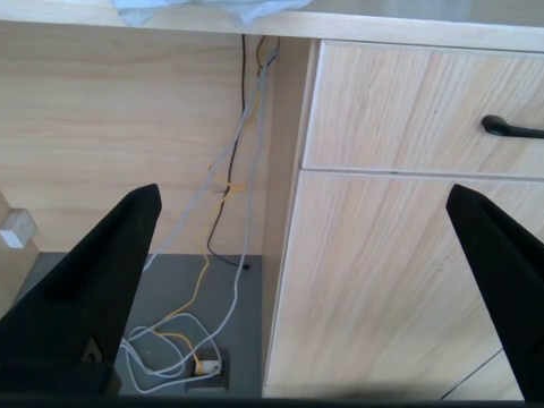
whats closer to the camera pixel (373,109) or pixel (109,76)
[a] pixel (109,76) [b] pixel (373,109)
[b] pixel (373,109)
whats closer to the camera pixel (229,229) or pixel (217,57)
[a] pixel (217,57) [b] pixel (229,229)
[a] pixel (217,57)
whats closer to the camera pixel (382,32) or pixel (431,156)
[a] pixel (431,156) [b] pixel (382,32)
[b] pixel (382,32)
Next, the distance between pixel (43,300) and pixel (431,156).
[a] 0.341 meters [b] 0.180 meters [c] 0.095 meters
[a] 0.341 meters
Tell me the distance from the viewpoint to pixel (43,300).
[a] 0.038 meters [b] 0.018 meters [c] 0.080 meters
[c] 0.080 meters
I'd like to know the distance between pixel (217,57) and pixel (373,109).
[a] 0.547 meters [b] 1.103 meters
[a] 0.547 meters
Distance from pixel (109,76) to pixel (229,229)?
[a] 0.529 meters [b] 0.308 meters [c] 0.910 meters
[a] 0.529 meters
